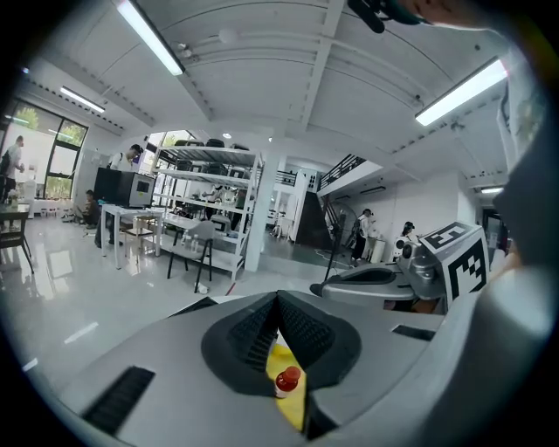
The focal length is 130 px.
lens-to-spot at pixel (x=186, y=216) distance:
2.7 metres
lens-to-spot at pixel (x=371, y=199) distance:
4.3 metres
lens-to-spot at pixel (x=170, y=160) distance:
4.9 metres
lens-to-spot at pixel (x=304, y=240) distance:
4.3 metres
lens-to-spot at pixel (x=368, y=244) distance:
3.9 metres
lens-to-spot at pixel (x=383, y=176) distance:
3.3 metres
viewer distance to the spot at pixel (x=256, y=230):
2.2 metres
the spot at pixel (x=371, y=199) / the spot at pixel (x=368, y=244) distance:
1.7 metres
